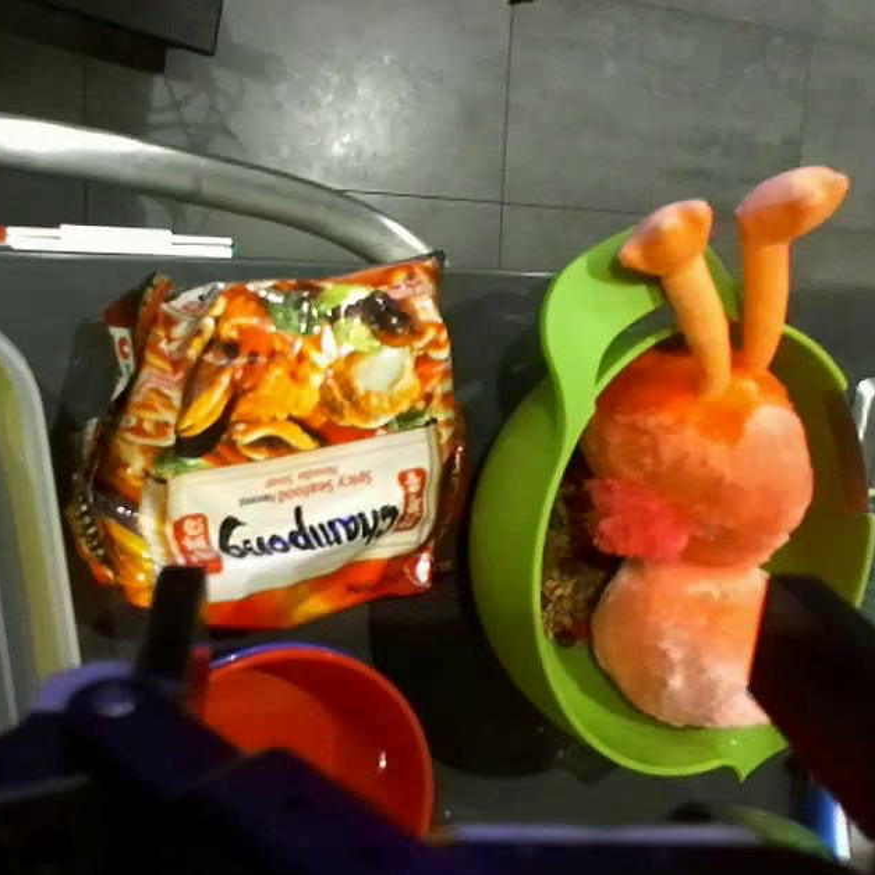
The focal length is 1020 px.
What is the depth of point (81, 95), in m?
1.21
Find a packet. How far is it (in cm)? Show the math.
Pixel: (270, 464)
Edges: (251, 282), (275, 628)
Size in the image = √((275 - 251)² + (628 - 282)²) = 347 px
Real size ≈ 12.7 cm
Depth = focal length × real size / size in the image = 1020 × 12.7 / 347 = 37.3 cm
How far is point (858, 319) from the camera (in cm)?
55.4
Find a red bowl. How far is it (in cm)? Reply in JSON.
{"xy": [294, 698], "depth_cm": 40.8}
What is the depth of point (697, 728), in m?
0.45
